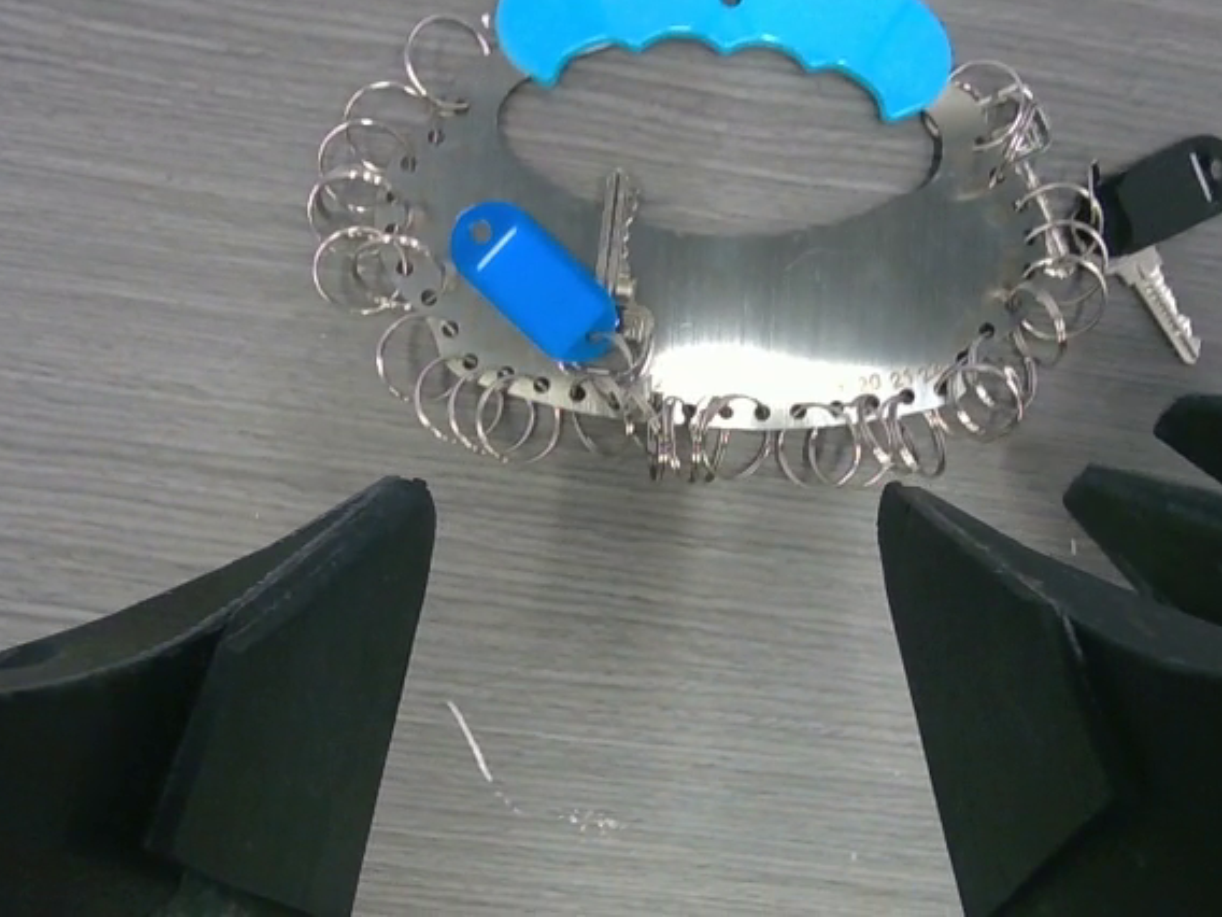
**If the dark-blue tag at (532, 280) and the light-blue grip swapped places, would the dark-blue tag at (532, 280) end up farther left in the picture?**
No

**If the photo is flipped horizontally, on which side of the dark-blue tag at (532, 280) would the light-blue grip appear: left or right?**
Left

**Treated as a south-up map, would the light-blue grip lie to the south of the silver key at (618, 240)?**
Yes

